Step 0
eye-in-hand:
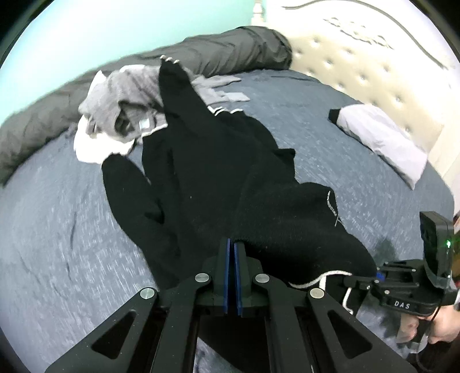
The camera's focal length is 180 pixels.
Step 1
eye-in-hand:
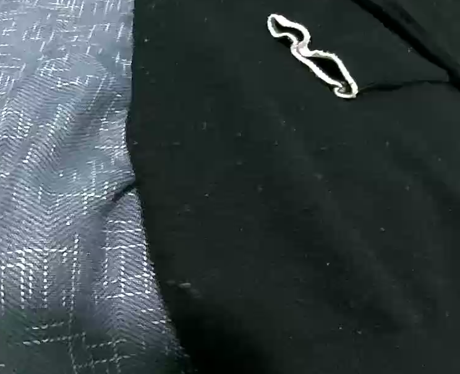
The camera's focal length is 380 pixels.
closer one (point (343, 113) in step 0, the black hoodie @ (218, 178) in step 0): The black hoodie @ (218, 178) in step 0.
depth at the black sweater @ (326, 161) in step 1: 16.3 cm.
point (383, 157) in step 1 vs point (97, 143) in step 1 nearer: Point (97, 143) in step 1.
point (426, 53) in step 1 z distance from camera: 26.8 cm.
